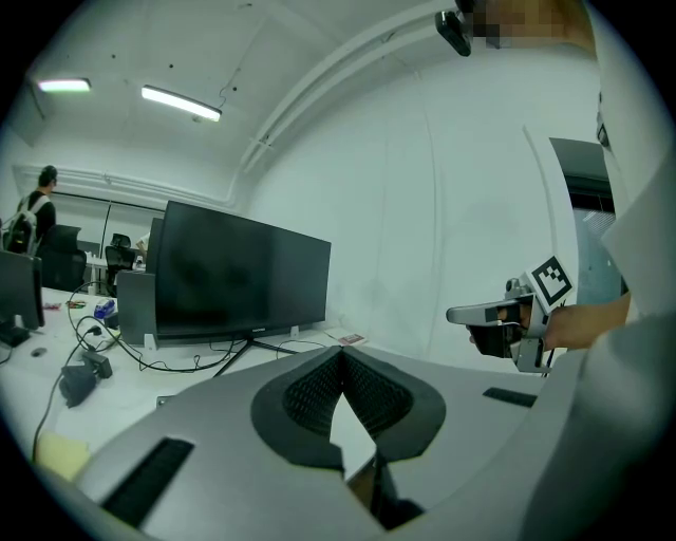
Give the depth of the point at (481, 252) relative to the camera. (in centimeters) 51.0 cm
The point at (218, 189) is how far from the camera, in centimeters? 216.9 cm
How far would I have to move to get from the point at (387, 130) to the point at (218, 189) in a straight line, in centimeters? 276.0 cm
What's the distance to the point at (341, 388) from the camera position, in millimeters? 97 mm
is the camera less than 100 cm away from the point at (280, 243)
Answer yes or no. Yes
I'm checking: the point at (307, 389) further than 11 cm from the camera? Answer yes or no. No
